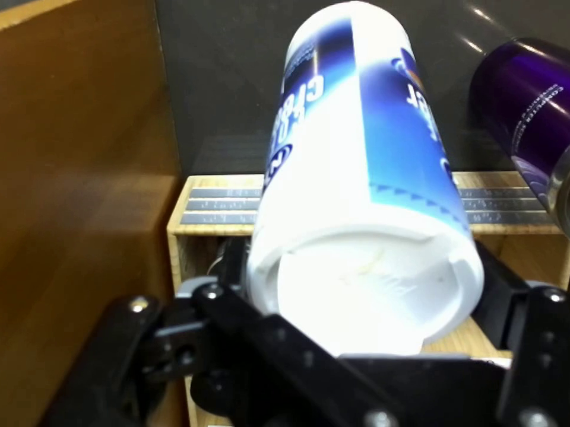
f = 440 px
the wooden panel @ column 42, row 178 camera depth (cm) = 17.2
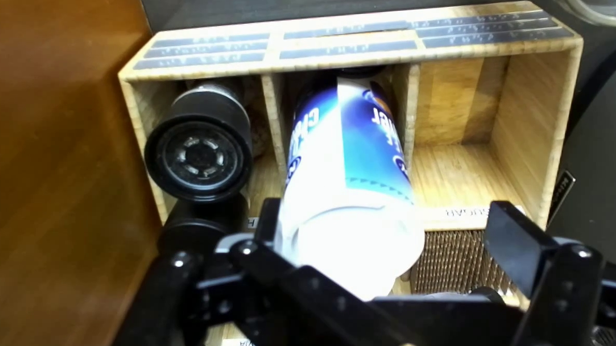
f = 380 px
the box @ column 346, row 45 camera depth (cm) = 25.9
